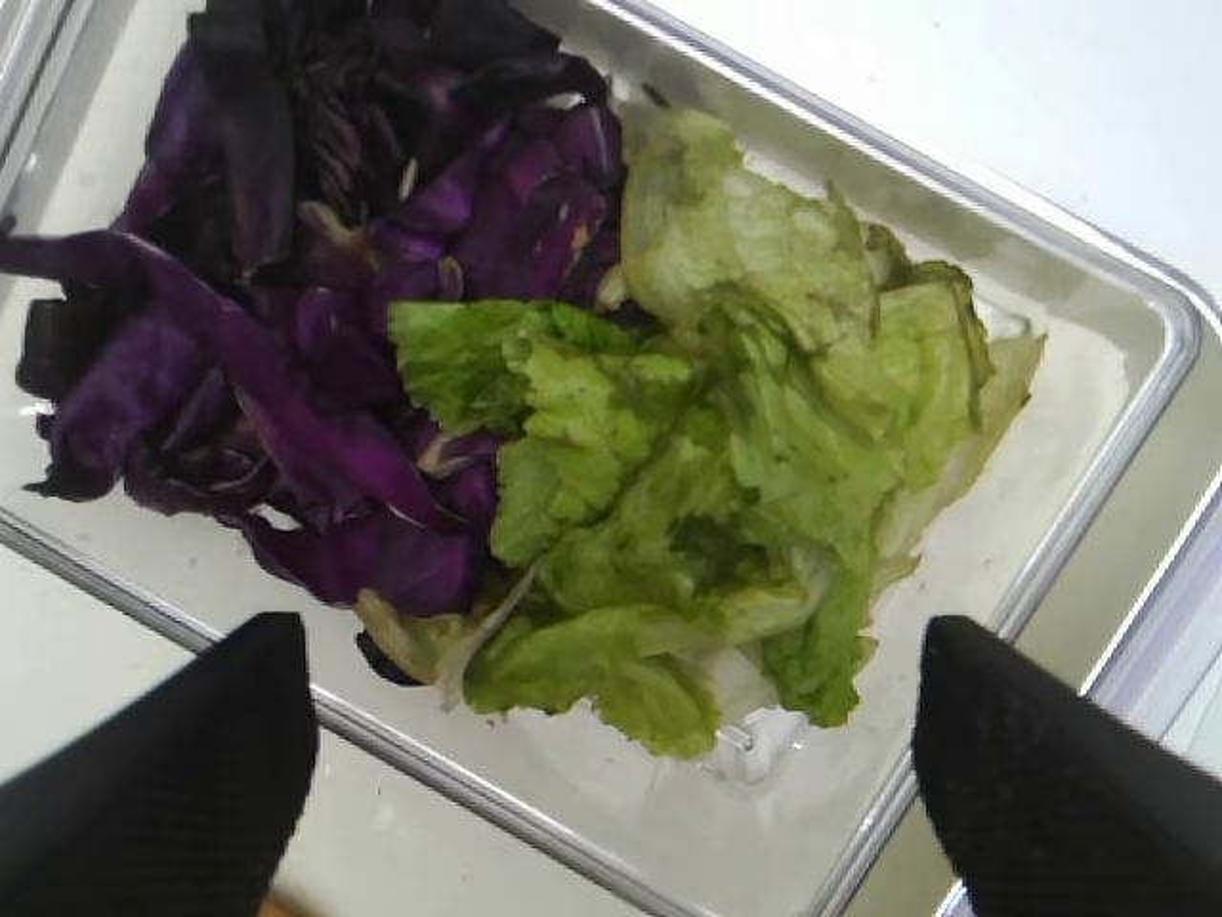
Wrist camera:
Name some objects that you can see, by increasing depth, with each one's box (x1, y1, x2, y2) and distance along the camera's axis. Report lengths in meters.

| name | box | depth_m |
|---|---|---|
| green lettuce | [391, 109, 1043, 757] | 0.161 |
| purple cabbage | [0, 0, 626, 615] | 0.180 |
| metal tray | [0, 0, 1222, 917] | 0.199 |

